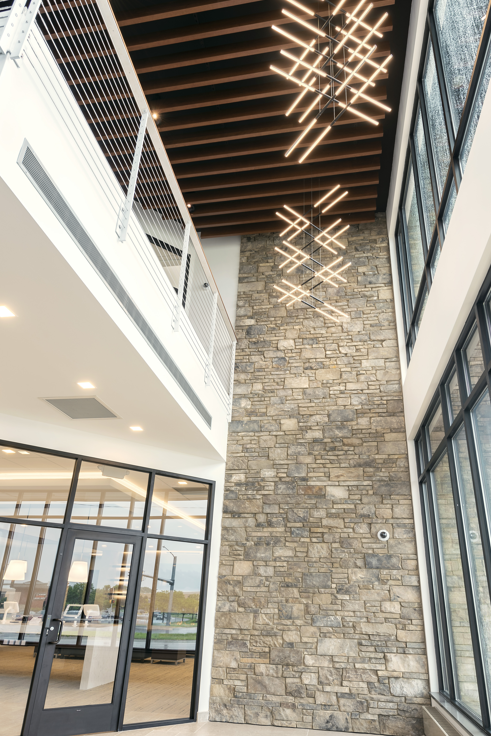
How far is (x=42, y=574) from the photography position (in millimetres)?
6029

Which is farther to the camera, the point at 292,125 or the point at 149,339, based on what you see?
the point at 292,125

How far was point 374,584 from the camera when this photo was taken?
23.0 ft

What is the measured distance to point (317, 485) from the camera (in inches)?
304

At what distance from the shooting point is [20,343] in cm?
462

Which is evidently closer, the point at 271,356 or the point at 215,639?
the point at 215,639

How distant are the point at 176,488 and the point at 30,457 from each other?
2.07m

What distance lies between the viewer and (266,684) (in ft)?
22.3

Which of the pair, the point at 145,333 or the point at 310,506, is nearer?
the point at 145,333

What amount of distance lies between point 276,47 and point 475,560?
6063 millimetres

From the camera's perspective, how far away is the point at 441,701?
582 centimetres

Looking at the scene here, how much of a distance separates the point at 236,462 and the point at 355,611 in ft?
8.81

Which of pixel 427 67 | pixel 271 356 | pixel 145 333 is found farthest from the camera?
pixel 271 356

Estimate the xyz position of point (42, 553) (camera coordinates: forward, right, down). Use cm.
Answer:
(609, -235, 216)

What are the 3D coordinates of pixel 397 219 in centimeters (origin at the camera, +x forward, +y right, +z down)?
(844, 241, -234)

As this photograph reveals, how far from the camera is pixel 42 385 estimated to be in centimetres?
546

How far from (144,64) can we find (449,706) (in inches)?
331

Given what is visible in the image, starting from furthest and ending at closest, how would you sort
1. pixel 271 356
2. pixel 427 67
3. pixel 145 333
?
pixel 271 356, pixel 427 67, pixel 145 333

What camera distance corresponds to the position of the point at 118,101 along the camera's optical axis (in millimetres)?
6868

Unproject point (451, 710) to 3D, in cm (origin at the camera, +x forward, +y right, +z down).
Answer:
(539, 216, 359)

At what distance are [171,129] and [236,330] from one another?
3280 mm

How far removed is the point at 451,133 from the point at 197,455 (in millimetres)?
5175

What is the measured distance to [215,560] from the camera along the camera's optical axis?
24.8ft
